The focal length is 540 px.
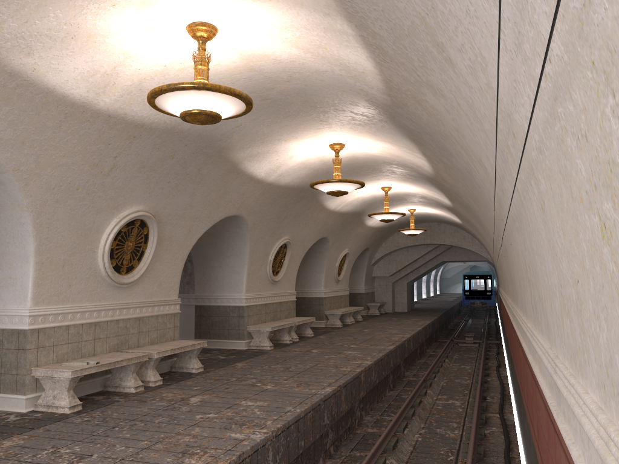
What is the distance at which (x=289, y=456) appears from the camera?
19.5ft

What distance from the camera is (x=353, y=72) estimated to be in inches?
221

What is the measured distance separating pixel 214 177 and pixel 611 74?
860 centimetres

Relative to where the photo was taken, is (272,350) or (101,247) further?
(272,350)

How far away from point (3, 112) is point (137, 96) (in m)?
1.45

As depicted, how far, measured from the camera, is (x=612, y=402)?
1.19m

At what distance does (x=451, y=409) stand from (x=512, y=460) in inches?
137

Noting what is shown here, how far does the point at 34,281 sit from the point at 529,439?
633 cm

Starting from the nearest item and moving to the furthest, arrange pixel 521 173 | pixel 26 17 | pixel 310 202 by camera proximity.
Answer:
pixel 521 173, pixel 26 17, pixel 310 202

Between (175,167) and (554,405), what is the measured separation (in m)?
6.74

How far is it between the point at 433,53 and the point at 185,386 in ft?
20.8

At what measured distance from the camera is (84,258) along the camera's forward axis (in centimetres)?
731

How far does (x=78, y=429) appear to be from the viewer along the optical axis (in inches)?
221

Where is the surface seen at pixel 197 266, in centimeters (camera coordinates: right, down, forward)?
(-263, 81, 1255)

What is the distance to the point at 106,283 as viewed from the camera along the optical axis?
25.5ft

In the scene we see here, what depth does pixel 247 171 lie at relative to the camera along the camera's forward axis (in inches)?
381

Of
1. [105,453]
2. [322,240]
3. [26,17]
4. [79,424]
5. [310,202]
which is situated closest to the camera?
[26,17]

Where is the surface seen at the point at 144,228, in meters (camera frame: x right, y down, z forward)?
(-2.56, -0.06, 8.29)

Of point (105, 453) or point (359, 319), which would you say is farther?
point (359, 319)

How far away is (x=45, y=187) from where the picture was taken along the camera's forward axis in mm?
6284

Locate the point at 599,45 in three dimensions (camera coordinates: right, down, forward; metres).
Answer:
(0.42, -0.27, 0.78)

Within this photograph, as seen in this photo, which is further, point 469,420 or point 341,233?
point 341,233

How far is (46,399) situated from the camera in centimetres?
644
